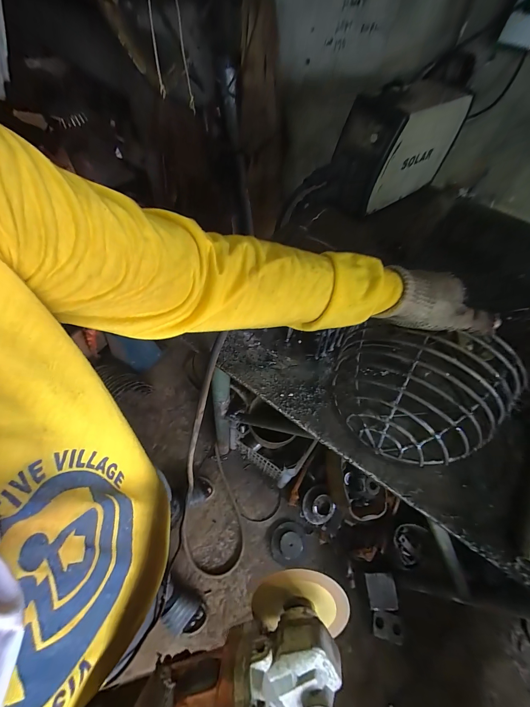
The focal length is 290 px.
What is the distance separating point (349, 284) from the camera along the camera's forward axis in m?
0.302

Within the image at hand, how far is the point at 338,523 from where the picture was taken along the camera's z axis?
1.089 meters

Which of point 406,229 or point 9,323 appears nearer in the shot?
point 9,323

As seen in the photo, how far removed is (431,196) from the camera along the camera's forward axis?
0.795 metres

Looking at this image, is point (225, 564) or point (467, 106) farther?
point (225, 564)

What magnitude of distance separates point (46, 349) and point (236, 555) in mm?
1151

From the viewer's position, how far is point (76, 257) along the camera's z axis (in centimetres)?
18.3

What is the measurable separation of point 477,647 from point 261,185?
1.728 metres

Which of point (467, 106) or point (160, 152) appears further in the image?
point (160, 152)

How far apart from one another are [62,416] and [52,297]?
85 mm

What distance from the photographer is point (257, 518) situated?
1137 mm

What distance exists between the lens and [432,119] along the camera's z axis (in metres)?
0.636

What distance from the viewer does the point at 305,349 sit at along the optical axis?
1.708 ft

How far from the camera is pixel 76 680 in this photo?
211 millimetres

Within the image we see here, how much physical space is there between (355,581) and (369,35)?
1720mm

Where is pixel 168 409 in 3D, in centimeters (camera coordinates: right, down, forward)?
(-46.1, 26.6, 136.4)

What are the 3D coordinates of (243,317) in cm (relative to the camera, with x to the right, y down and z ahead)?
(-2.4, -3.8, 30.8)

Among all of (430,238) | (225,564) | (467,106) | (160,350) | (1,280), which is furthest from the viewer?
(160,350)

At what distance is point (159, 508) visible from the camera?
0.337 meters

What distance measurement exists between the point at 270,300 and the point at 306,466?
3.150ft

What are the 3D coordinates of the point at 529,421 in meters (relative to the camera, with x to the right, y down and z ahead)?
(0.427, 0.110, 0.462)

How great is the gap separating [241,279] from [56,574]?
0.882 feet

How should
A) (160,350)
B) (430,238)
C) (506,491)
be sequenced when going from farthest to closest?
(160,350) > (430,238) > (506,491)
